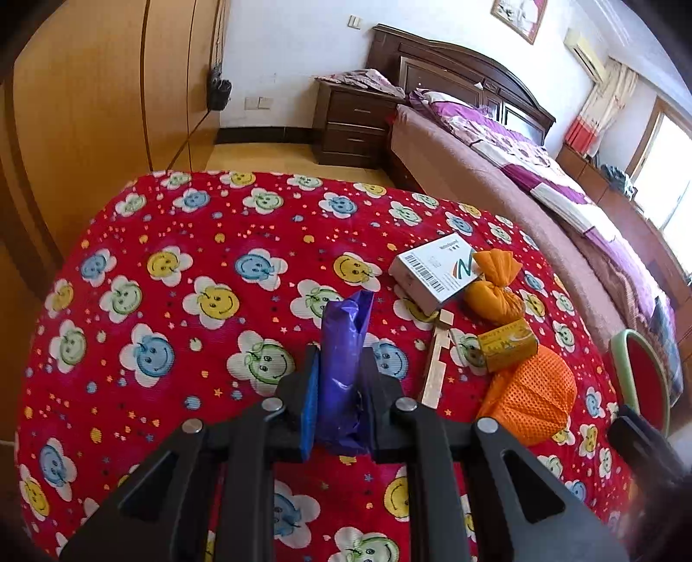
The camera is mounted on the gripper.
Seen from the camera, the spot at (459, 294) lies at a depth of 21.1 cm.
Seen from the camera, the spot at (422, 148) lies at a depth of 114.0 cm.
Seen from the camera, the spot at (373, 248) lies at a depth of 22.4 cm.
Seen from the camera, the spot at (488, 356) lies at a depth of 16.0 cm.
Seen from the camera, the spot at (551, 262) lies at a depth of 60.9 cm.
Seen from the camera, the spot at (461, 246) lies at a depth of 22.4 cm.
